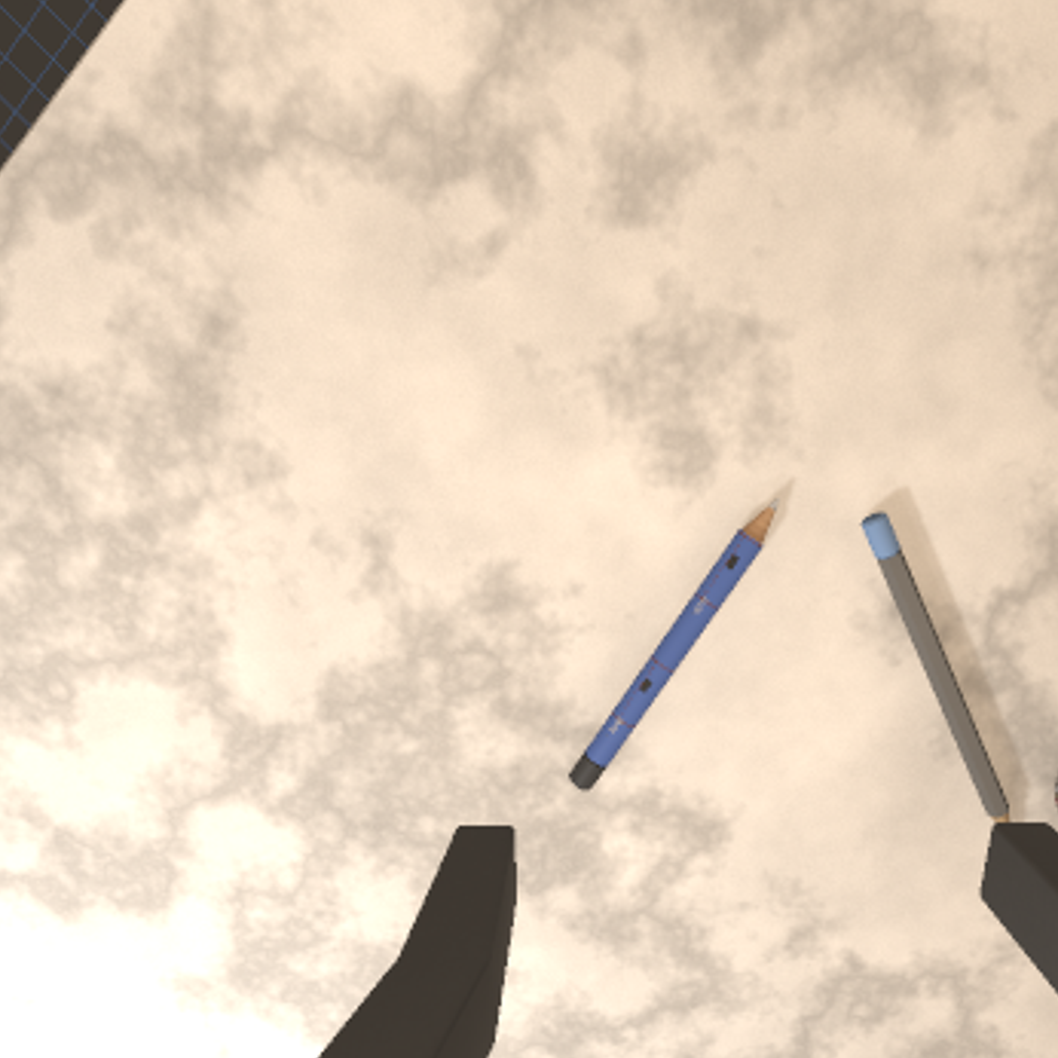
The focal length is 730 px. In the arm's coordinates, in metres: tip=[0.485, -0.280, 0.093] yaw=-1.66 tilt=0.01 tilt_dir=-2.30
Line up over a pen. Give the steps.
Pen: at (674, 649)
Going straight down, the gripper lands at: (659, 605)
Offset right in the image: about 0.004 m
Offset up in the image: about -0.013 m
Image right, in the arm's axes = (cos(yaw), sin(yaw)) = (cos(-1.66), sin(-1.66)) = (-0.089, -0.996)
Image up, in the arm's axes = (-sin(yaw), cos(yaw)) = (0.996, -0.089)
Move = offset right * image right + offset up * image up = 0.004 * (-0.089, -0.996) + (-0.013) * (0.996, -0.089) = (-0.013, -0.003) m
New position = tip + move = (0.485, -0.280) + (-0.013, -0.003) = (0.472, -0.283) m
Distance to move = sqrt((-0.013)^2 + (-0.003)^2) = 0.013 m
Lined up before the move (within 0.02 m)? 0.013 < 0.02, so yes
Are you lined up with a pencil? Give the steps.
Pencil: at (934, 665)
Going straight down, the gripper lands at: (659, 605)
Offset right in the image: about 0.096 m
Offset up in the image: about -0.019 m
Image right, in the arm's axes = (cos(yaw), sin(yaw)) = (cos(-1.66), sin(-1.66)) = (-0.089, -0.996)
Image up, in the arm's axes = (-sin(yaw), cos(yaw)) = (0.996, -0.089)
Move = offset right * image right + offset up * image up = 0.096 * (-0.089, -0.996) + (-0.019) * (0.996, -0.089) = (-0.027, -0.094) m
New position = tip + move = (0.485, -0.280) + (-0.027, -0.094) = (0.458, -0.374) m
Distance to move = sqrt((-0.027)^2 + (-0.094)^2) = 0.098 m
Lined up (within 0.02 m)? 0.098 >= 0.02, so no
